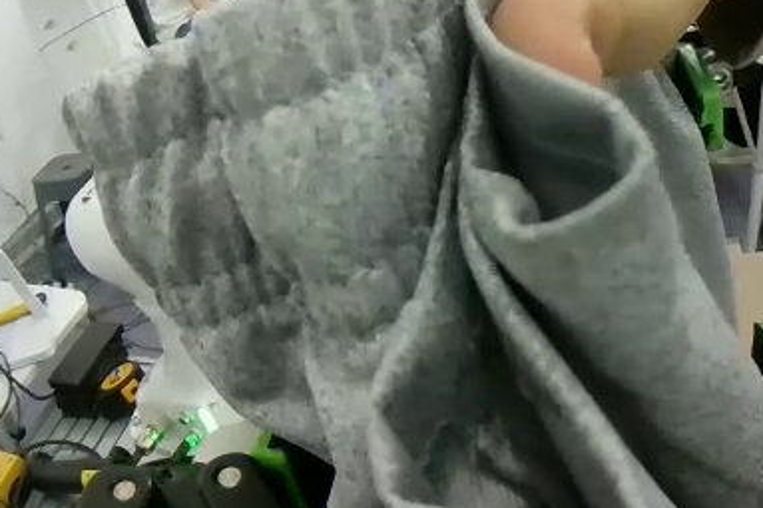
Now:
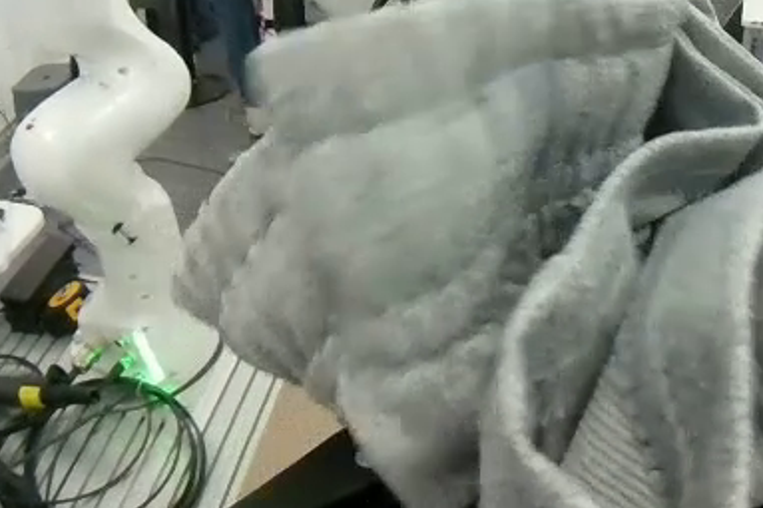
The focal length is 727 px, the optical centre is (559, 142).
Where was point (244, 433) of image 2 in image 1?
hidden
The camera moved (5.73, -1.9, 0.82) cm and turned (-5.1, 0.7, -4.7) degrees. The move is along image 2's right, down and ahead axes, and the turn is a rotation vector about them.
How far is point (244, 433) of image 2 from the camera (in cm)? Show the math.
Match in image 1: hidden, so can't triangulate
Depth ≈ 73.7 cm
